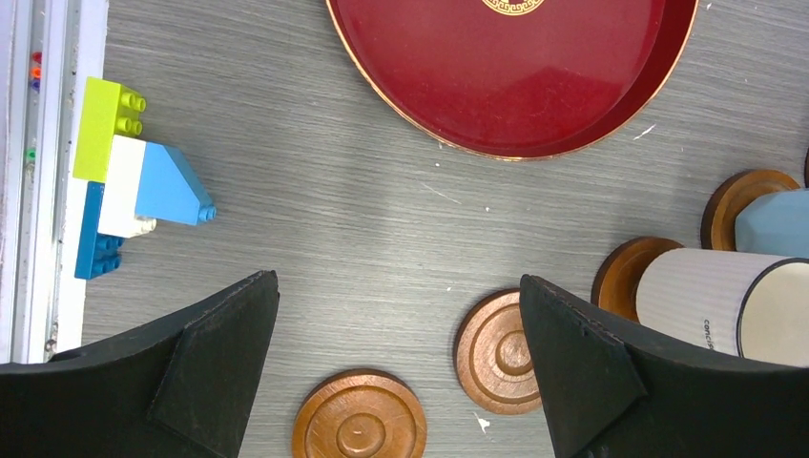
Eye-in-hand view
<question>Is 100mm more than the distance from the fingertips to the red tray at pixel column 521, row 76?</question>
<answer>No.</answer>
<question>Which way is the white cup at pixel column 723, row 300, left or right of the gripper jaws?</question>
<answer>Right.</answer>
<question>Determine the axial distance between the fingertips and the white cup at pixel column 723, row 300. Use millimeters.</question>
<answer>54mm.</answer>
